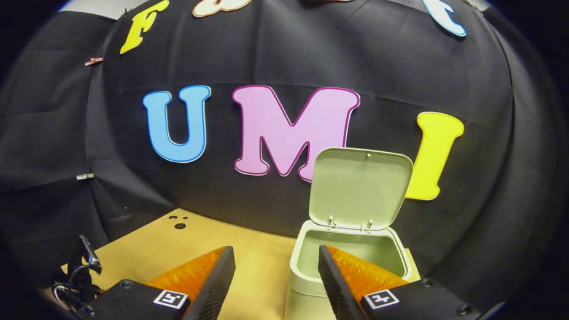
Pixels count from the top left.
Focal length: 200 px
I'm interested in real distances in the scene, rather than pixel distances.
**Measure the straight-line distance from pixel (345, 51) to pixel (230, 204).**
About 69.2 centimeters, straight-line.

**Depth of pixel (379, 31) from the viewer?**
Roughly 37.0 centimeters.

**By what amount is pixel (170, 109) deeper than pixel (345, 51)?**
Pixel (170, 109) sits 16.6 centimeters further back.

